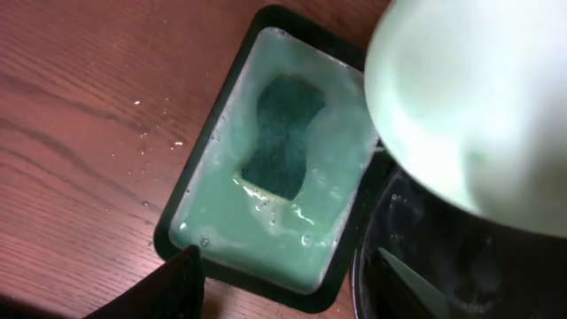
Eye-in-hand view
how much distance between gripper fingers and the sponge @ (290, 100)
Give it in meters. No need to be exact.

0.24

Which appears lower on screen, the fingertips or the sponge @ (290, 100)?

the fingertips

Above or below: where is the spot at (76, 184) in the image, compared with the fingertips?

above

